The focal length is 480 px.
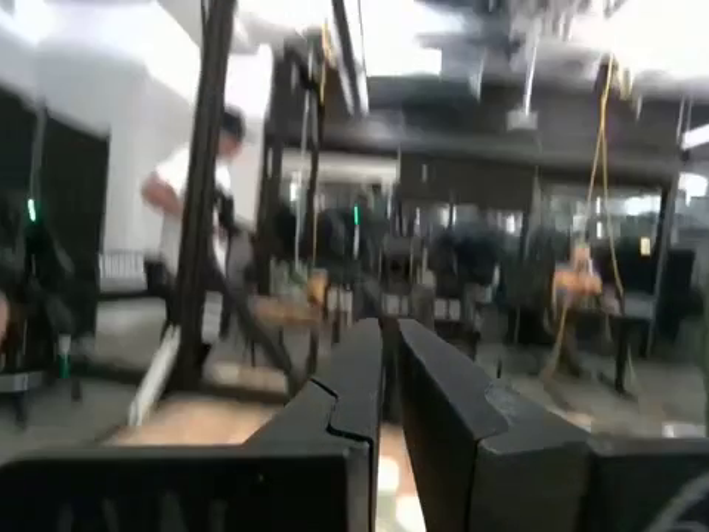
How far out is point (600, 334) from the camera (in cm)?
433.6

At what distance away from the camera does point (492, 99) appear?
426.2 centimetres

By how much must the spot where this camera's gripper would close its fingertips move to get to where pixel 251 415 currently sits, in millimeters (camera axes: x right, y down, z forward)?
(-168, 213, 631)

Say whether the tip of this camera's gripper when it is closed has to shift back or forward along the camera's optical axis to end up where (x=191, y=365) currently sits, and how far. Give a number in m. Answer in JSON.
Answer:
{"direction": "forward", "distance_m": 0.667}

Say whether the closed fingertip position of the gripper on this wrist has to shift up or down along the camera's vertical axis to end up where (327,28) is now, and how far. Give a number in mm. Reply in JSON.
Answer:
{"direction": "up", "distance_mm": 1838}

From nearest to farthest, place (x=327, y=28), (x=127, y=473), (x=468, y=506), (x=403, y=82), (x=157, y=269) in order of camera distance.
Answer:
(x=127, y=473) < (x=468, y=506) < (x=157, y=269) < (x=327, y=28) < (x=403, y=82)

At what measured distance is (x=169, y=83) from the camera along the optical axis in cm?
373.7

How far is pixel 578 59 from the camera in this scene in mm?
4022

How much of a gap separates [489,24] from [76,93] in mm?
3075

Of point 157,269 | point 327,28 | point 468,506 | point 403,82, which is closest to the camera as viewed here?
point 468,506

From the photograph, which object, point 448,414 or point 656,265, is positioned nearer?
point 448,414

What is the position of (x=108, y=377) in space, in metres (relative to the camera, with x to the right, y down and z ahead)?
(-0.414, 0.188, 0.803)

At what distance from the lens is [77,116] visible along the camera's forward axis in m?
3.314

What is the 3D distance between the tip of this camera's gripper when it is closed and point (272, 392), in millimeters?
721

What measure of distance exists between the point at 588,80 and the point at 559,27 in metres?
0.840

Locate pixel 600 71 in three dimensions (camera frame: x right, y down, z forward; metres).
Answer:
(2.188, -1.728, 4.246)

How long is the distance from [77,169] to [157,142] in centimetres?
67.7

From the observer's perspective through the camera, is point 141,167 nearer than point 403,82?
Yes

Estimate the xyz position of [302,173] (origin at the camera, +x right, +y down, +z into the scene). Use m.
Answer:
(-0.398, -0.698, 3.632)

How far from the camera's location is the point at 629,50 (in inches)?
152.07

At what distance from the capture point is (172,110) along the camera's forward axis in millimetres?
3847

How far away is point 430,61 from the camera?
3922mm

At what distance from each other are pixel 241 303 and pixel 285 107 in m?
3.219

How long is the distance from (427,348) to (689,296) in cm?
538.0

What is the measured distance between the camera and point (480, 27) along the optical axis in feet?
12.100

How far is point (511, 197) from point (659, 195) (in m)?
1.386

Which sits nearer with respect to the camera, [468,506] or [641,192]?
[468,506]
